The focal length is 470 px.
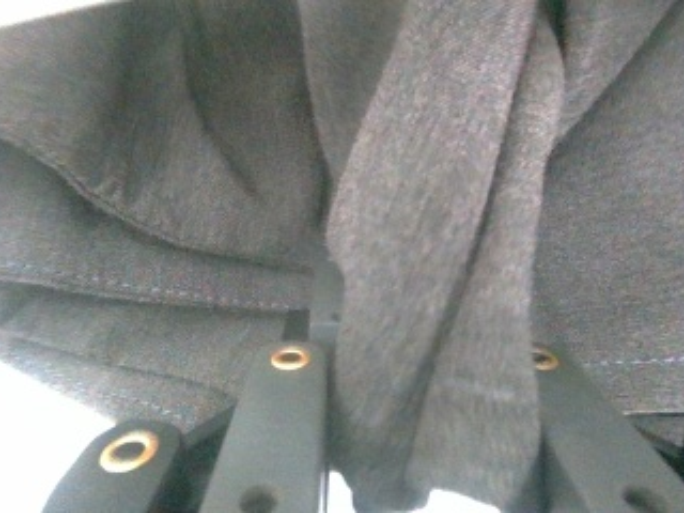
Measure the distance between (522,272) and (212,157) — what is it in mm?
87

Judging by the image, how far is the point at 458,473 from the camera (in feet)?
0.21

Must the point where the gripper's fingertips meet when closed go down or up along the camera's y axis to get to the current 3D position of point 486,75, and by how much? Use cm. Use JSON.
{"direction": "up", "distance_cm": 3.3}

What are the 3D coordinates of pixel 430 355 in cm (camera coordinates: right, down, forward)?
(1.3, 1.4, 6.7)

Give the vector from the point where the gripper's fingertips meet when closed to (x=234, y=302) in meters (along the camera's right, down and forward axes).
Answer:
(-0.037, 0.004, 0.006)

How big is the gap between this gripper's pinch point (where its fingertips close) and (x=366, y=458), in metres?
0.05

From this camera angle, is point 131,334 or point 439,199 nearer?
point 439,199

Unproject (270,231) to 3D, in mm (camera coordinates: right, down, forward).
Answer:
(-19, -7, 122)

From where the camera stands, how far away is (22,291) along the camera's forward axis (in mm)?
118

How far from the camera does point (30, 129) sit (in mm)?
95

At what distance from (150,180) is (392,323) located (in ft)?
0.26

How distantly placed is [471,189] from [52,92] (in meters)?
0.09

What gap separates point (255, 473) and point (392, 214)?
0.04 meters

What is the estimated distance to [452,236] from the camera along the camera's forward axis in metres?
0.07

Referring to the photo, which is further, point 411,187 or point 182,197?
point 182,197

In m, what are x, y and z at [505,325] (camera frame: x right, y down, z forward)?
(0.023, 0.010, 0.064)

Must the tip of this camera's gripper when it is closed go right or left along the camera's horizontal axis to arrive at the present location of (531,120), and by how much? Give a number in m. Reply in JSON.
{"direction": "right", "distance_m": 0.020}

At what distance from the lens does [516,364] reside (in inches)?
2.47

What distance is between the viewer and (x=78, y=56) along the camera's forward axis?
0.324 feet

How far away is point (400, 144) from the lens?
0.07m

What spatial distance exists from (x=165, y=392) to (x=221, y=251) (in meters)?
0.04

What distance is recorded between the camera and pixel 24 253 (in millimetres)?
111

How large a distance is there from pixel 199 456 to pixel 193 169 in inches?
3.07

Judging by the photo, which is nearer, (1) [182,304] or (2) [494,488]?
(2) [494,488]

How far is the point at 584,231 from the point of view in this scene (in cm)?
10.6
